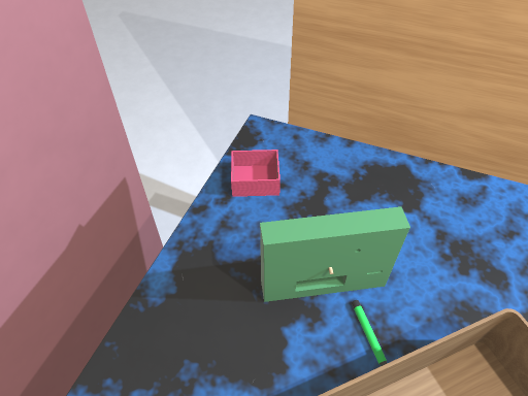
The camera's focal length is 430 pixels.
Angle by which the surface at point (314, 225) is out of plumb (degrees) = 90
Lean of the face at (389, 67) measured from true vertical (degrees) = 0
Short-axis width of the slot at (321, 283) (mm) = 23
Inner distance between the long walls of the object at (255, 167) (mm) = 56
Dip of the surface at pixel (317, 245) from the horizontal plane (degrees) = 90
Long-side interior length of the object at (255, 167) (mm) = 63
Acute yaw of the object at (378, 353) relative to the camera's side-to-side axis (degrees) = 74
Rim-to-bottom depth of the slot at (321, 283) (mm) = 9
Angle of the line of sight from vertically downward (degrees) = 40
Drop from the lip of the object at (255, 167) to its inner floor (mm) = 30
